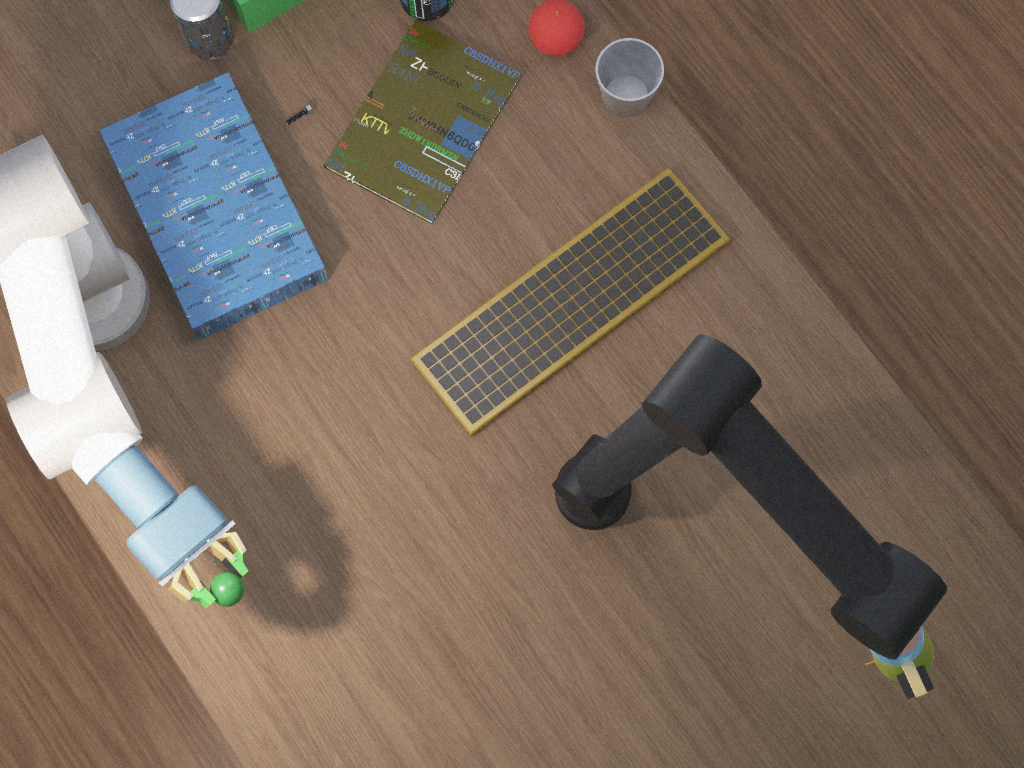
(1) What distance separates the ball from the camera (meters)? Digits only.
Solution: 2.01
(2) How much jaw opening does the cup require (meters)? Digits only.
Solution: 0.09
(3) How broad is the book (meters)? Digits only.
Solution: 0.17
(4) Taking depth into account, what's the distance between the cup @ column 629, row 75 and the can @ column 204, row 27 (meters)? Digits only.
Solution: 0.57
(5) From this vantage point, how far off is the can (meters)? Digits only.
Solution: 2.33
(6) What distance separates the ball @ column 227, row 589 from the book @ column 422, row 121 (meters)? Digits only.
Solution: 0.72
